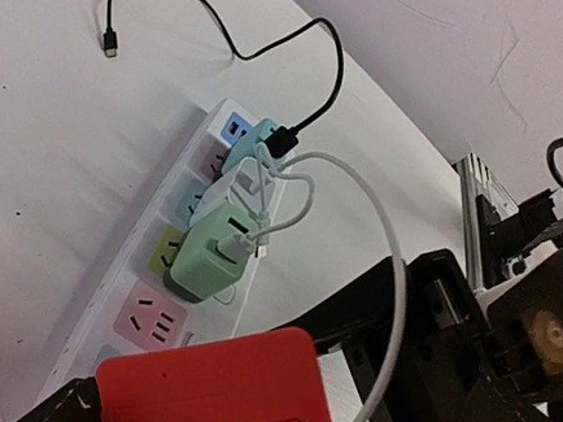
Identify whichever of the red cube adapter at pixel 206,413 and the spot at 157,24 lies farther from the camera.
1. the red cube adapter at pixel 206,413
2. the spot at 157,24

2

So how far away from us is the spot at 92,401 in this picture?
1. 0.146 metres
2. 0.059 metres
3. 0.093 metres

3

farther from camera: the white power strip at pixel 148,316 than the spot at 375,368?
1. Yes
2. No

1

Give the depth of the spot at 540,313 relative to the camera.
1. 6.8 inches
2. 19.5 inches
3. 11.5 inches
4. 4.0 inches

4

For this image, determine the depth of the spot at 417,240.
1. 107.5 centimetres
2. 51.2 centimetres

2

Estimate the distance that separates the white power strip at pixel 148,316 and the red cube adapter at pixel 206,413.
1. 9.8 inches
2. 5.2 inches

2

